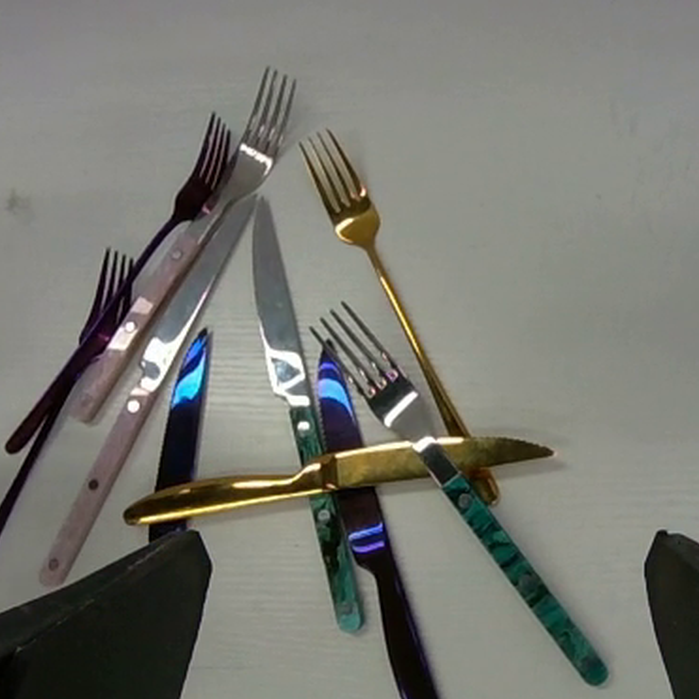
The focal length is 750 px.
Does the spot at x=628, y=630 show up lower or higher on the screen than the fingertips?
lower
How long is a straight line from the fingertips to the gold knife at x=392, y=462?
0.215 meters
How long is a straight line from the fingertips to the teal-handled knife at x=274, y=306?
0.271 meters
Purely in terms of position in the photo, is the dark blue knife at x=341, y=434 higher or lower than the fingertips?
higher
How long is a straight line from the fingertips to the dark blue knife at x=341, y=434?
0.228 meters
